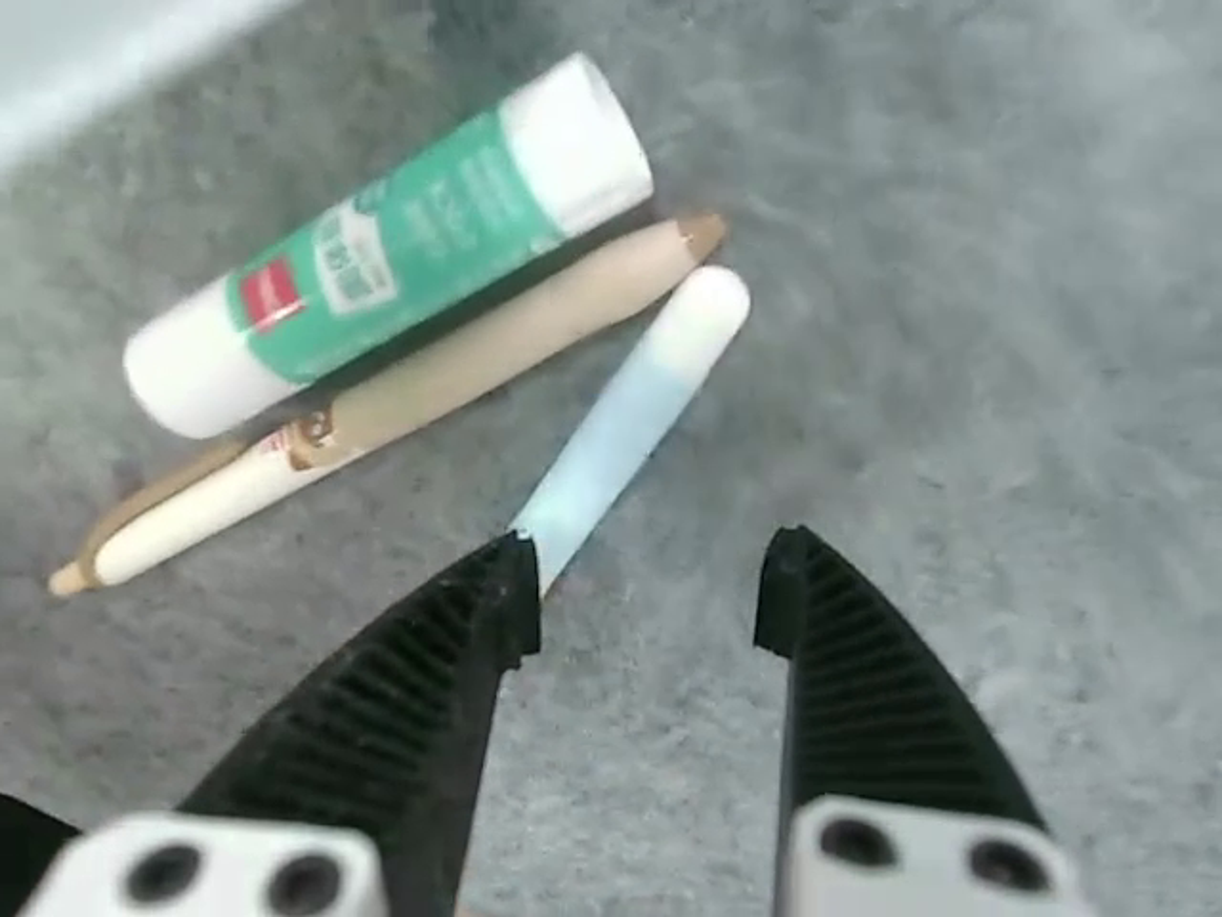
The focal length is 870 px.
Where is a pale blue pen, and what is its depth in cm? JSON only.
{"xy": [694, 329], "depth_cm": 12.5}
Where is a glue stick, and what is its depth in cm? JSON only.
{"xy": [548, 163], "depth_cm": 10.6}
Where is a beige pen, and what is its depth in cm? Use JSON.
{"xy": [613, 285], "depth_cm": 12.3}
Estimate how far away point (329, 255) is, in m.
0.114
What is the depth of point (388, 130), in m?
0.121
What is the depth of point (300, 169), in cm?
12.5
